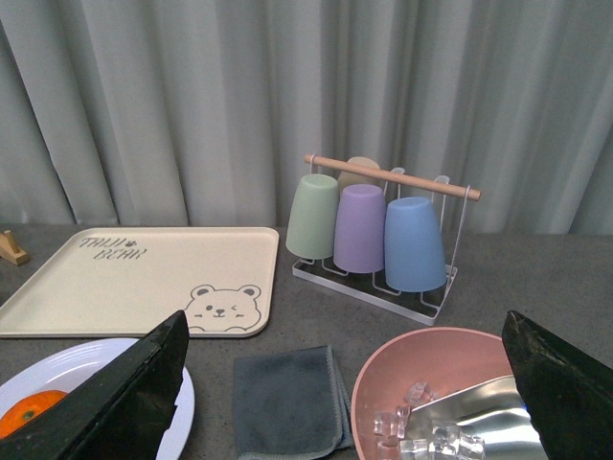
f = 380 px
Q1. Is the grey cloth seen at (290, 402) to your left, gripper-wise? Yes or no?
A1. yes

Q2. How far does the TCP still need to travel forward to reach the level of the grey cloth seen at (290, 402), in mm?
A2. Something like 185 millimeters.

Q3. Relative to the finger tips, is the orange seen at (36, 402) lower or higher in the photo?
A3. In the photo, the orange seen at (36, 402) appears lower than the finger tips.

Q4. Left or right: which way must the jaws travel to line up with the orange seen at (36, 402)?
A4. Going by the photo, left.

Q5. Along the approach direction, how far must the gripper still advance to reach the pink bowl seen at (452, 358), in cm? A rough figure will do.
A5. The pink bowl seen at (452, 358): 19 centimeters.

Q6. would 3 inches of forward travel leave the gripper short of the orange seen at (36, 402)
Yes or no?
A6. yes

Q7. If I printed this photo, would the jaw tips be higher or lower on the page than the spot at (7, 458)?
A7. The jaw tips are higher in the photo.

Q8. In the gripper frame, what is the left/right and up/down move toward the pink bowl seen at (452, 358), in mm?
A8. You'd move 136 millimeters right and 225 millimeters down.

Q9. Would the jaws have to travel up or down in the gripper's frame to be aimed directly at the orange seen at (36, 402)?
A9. It's down in the gripper's frame.

